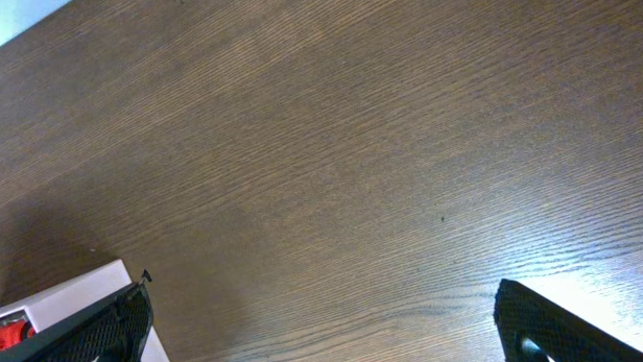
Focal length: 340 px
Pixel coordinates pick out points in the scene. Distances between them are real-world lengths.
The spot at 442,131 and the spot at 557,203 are 116 mm apart.
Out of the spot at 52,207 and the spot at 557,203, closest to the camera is the spot at 557,203.
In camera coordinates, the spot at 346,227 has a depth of 323 mm.
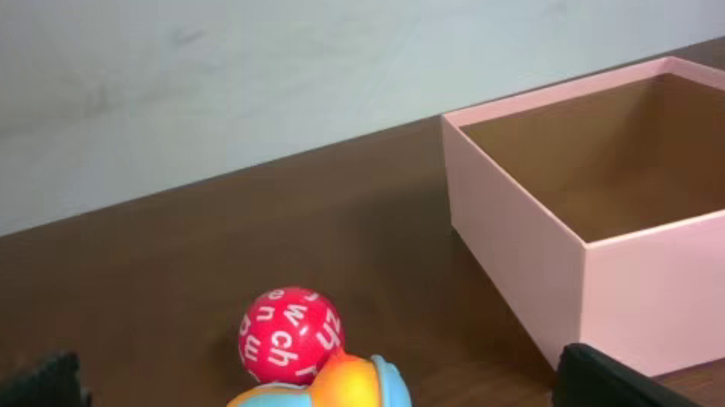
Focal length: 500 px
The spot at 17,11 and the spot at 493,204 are 522 mm apart.
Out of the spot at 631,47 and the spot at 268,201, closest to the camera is the spot at 268,201.
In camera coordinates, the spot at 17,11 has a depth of 492 mm.
